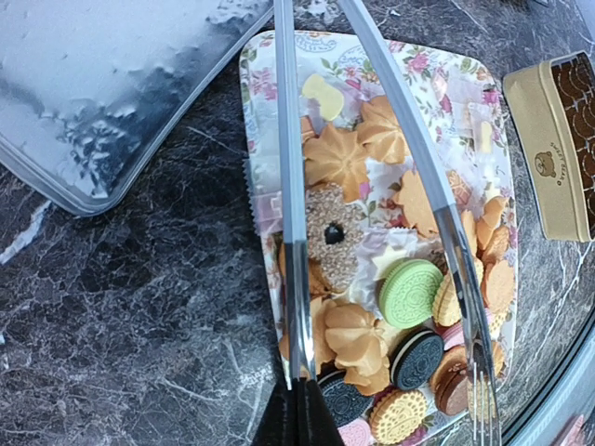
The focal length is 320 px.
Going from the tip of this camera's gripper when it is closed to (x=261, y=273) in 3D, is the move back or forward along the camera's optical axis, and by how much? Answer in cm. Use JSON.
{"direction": "forward", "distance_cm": 8.0}

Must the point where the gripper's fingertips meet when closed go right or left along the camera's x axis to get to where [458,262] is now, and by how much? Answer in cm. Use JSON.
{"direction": "right", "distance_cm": 4.7}

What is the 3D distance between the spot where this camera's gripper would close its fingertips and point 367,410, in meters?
0.136

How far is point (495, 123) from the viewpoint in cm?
21.9

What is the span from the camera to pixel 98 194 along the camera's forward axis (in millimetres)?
141

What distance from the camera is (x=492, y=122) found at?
21.9 centimetres

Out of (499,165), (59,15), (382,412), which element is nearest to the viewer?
(59,15)

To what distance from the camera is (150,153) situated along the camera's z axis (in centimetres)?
14.8

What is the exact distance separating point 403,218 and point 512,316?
16.6 centimetres

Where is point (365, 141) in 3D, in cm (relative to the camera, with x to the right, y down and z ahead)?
(4.4, -4.8, 17.8)

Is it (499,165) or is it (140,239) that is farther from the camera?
(499,165)

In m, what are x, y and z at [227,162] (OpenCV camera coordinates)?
(-0.033, -0.033, 0.165)

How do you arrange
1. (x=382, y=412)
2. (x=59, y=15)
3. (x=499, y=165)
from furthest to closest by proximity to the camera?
(x=499, y=165) > (x=382, y=412) > (x=59, y=15)

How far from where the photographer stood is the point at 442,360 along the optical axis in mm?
202

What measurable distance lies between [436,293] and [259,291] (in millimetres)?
106

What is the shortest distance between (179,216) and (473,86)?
0.239 meters

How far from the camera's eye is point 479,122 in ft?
0.705

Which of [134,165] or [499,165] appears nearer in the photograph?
[134,165]

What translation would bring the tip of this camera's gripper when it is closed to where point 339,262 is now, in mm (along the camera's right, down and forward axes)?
(23, -35, 66)

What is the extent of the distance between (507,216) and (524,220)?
0.053 metres

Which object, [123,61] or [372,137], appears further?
[372,137]

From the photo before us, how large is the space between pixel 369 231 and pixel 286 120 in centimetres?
9.9

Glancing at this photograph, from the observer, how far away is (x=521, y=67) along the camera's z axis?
0.839 ft

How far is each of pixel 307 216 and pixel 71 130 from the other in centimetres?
13.2

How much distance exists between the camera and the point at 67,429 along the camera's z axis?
0.135 m

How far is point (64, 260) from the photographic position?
0.138m

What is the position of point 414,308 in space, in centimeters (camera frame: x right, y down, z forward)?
(7.5, 5.1, 17.7)
